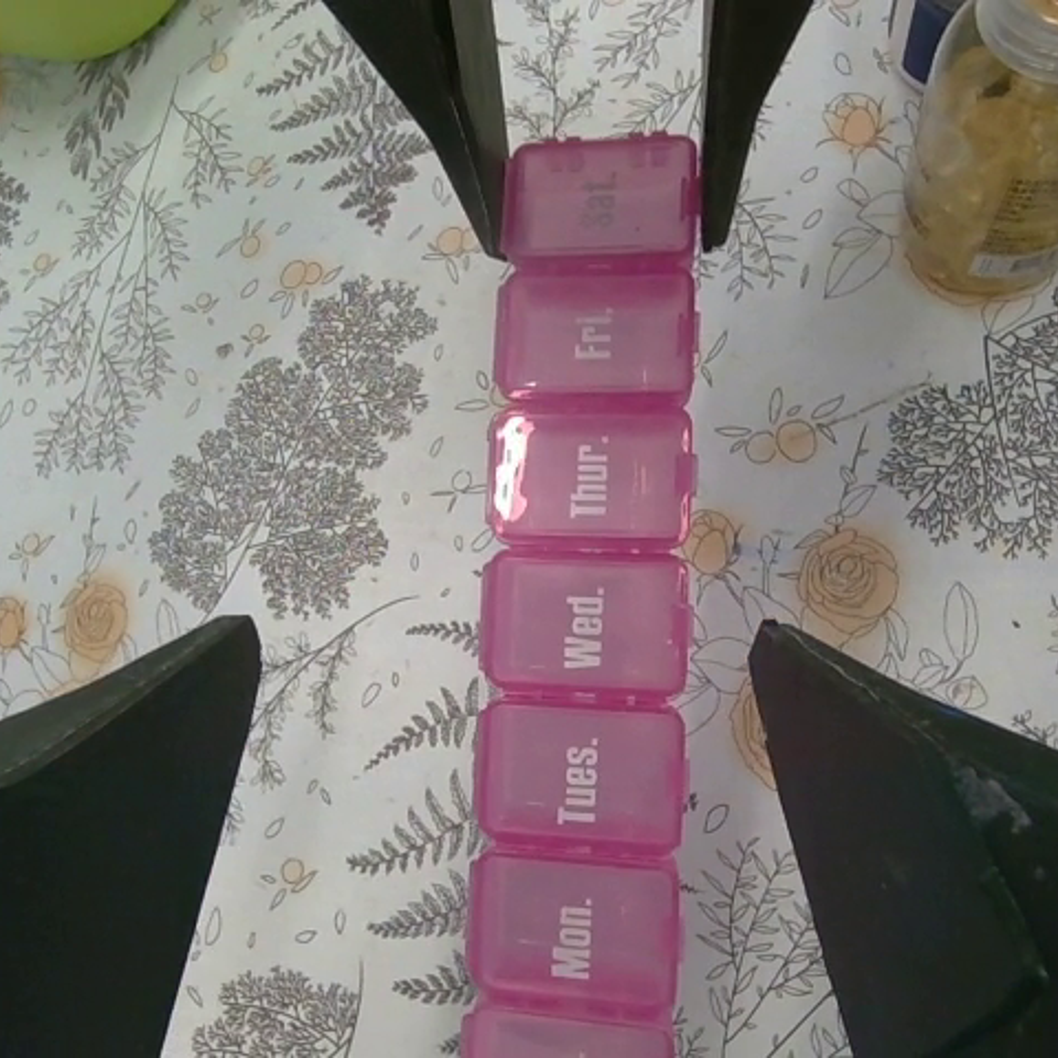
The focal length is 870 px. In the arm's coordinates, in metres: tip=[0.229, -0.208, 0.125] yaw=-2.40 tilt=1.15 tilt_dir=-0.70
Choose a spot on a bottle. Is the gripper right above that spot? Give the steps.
Bottle: at (1048, 98)
Going straight down, the gripper lands at: (529, 652)
Error right in the picture ~ 0.107 m
Error up in the picture ~ 0.111 m
Picture right, in the arm's axes = (cos(yaw), sin(yaw)) = (cos(-2.40), sin(-2.40)) = (-0.737, -0.675)
Picture up, in the arm's axes = (-sin(yaw), cos(yaw)) = (0.675, -0.737)
Move = error right * picture right + error up * picture up = 0.107 * (-0.737, -0.675) + 0.111 * (0.675, -0.737) = (-0.004, -0.154) m
New position = tip + move = (0.229, -0.208) + (-0.004, -0.154) = (0.225, -0.362) m
Distance to move = sqrt((-0.004)**2 + (-0.154)**2) = 0.154 m
Lined up (within 0.02 m)? 0.154 >= 0.02, so no
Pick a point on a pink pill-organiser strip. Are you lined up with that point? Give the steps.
Pink pill-organiser strip: at (591, 472)
Going straight down, the gripper lands at: (529, 652)
Error right in the picture ~ 0.013 m
Error up in the picture ~ 0.034 m
Picture right, in the arm's axes = (cos(yaw), sin(yaw)) = (cos(-2.40), sin(-2.40)) = (-0.737, -0.675)
Picture up, in the arm's axes = (-sin(yaw), cos(yaw)) = (0.675, -0.737)
Move = error right * picture right + error up * picture up = 0.013 * (-0.737, -0.675) + 0.034 * (0.675, -0.737) = (0.013, -0.034) m
New position = tip + move = (0.229, -0.208) + (0.013, -0.034) = (0.242, -0.242) m
Distance to move = sqrt(0.013**2 + (-0.034)**2) = 0.036 m
Lined up (within 0.02 m)? 0.036 >= 0.02, so no
